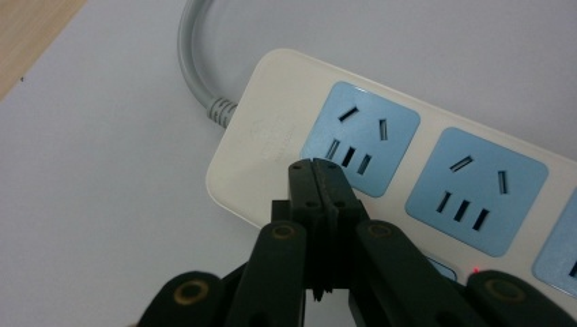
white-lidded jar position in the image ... white-lidded jar not visible
